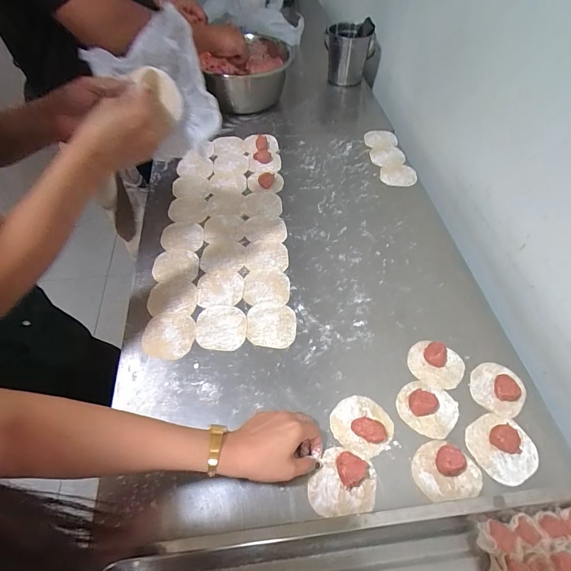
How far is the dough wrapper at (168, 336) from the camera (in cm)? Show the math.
Edge pixels: (141, 337), (195, 337)
Actual size ≈ 8.4 cm
Size in pixels = 195 − 141 = 54 px
Focal length ≈ 370 px
Depth = focal length × actual size / size in pixels = 370 × 8.4 / 54 = 57.6 cm
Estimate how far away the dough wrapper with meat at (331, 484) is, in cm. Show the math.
Edge pixels: (341, 447), (341, 516)
Actual size ≈ 8.5 cm
Size in pixels = 516 − 447 = 69 px
Depth = focal length × actual size / size in pixels = 370 × 8.5 / 69 = 45.6 cm
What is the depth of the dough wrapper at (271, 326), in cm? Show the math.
Edge pixels: (247, 326), (296, 326)
Actual size ≈ 8.1 cm
Size in pixels = 296 − 247 = 49 px
Depth = focal length × actual size / size in pixels = 370 × 8.1 / 49 = 61.2 cm
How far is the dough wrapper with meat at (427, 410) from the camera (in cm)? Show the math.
Edge pixels: (396, 396), (456, 422)
Actual size ≈ 9.0 cm
Size in pixels = √((456 − 396)² + (422 − 396)²) = 65 px
Depth = focal length × actual size / size in pixels = 370 × 9.0 / 65 = 51.2 cm
